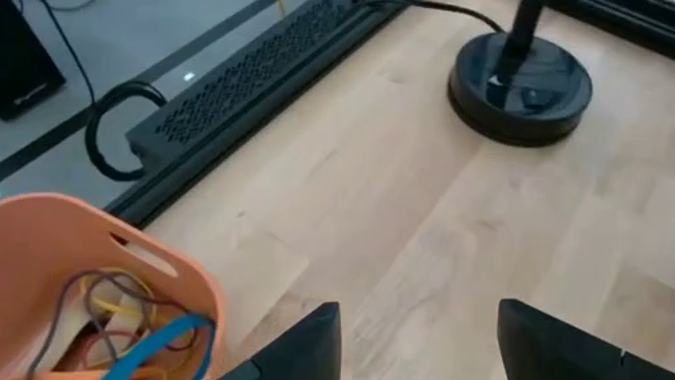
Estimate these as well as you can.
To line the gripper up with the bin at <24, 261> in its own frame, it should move 0.21 metres to the left and 0.04 metres down.
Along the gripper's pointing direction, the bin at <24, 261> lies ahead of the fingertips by 0.12 metres.
